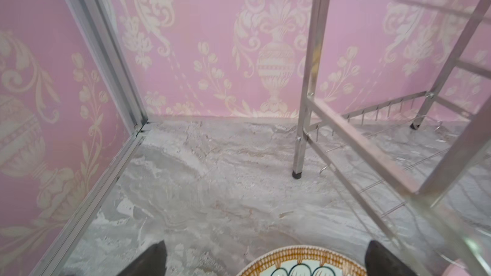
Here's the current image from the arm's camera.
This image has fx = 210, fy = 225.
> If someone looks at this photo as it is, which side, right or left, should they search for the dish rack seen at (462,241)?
right
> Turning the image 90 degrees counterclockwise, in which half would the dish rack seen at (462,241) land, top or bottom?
top
